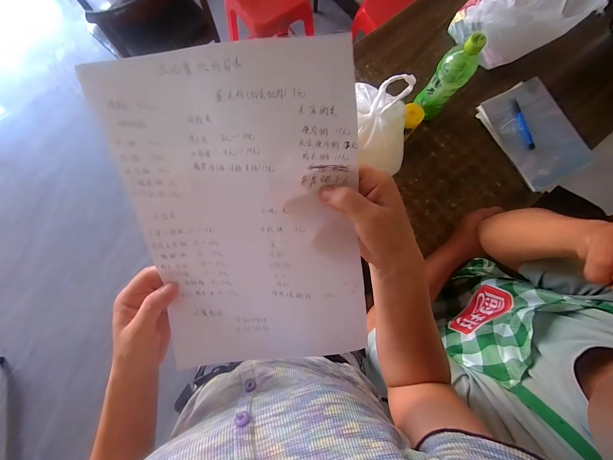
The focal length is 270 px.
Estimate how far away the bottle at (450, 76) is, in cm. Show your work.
Opposite edges: (485, 36), (420, 106)
Actual size ≈ 20.3 cm
Size in the image = √((485 - 420)² + (106 - 36)²) = 96 px
Distance = focal length · actual size / size in the image = 270 · 20.3 / 96 = 57.1 cm
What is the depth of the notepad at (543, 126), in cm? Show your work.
Opposite edges: (503, 92), (564, 178)
Actual size ≈ 26.0 cm
Size in the image = √((564 - 503)² + (178 - 92)²) = 105 px
Distance = focal length · actual size / size in the image = 270 · 26.0 / 105 = 66.9 cm
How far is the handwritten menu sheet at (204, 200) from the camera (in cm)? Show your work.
Opposite edges: (218, 43), (218, 364)
Actual size ≈ 29.6 cm
Size in the image = 364 - 43 = 321 px
Distance = focal length · actual size / size in the image = 270 · 29.6 / 321 = 24.9 cm
